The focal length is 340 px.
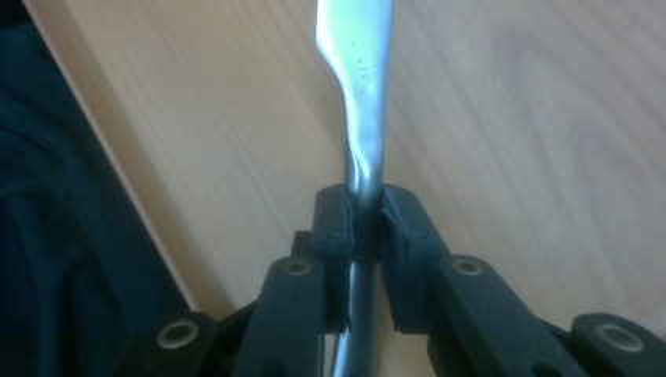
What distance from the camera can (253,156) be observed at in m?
0.136

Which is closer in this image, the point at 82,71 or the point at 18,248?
the point at 82,71

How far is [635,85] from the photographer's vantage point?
111 millimetres

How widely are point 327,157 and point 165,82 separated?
0.077m

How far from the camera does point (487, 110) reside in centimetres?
11.9

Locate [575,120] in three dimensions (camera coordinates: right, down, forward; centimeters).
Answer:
(8.2, -2.3, 11.4)

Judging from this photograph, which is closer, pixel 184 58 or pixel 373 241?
pixel 373 241

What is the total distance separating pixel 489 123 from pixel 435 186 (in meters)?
0.029

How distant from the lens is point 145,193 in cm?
14.6

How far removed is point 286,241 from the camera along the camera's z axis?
134 millimetres

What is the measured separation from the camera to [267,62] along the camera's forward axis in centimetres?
13.5

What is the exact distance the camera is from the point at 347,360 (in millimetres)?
98

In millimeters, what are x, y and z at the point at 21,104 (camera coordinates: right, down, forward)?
(-176, -47, 191)

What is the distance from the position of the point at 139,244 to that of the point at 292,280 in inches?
5.16

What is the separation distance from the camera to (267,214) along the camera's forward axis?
0.136 meters

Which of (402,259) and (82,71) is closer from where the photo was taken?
(402,259)

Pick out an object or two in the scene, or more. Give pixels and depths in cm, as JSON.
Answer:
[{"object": "table knife", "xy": [362, 95], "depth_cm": 8.5}]

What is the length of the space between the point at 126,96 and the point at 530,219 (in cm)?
16.8
